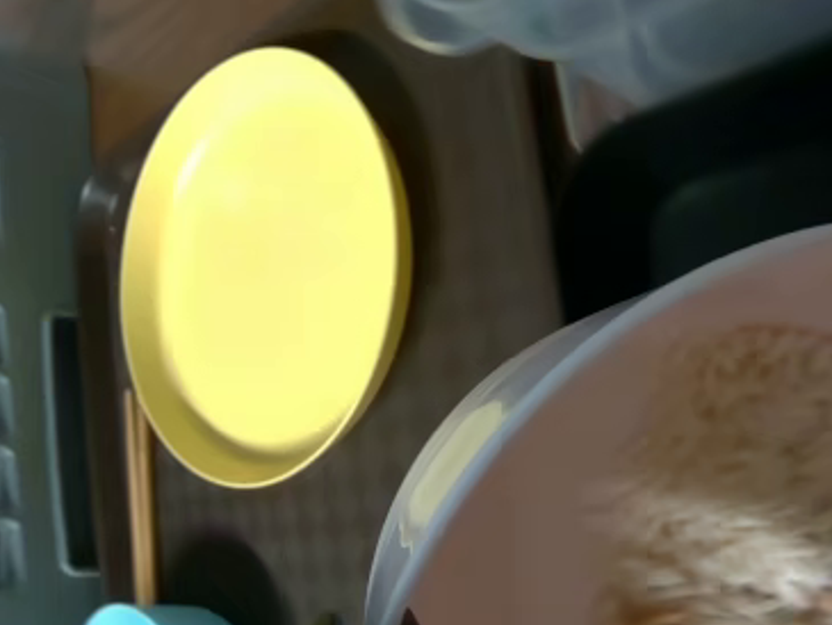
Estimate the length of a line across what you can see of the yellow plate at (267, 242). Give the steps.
Real size ≈ 17.8 cm
Opposite edges: (265, 49), (265, 484)
Apparent size = 484 - 49 = 435 px
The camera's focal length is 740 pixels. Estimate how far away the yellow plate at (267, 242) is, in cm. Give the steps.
Distance = focal length * real size / apparent size = 740 * 17.8 / 435 = 30.3 cm
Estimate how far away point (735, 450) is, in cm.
12.7
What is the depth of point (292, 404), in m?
0.314
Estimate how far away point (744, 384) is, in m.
0.122
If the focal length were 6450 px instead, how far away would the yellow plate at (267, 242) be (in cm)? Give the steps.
Distance = focal length * real size / apparent size = 6450 * 17.8 / 435 = 263.9 cm
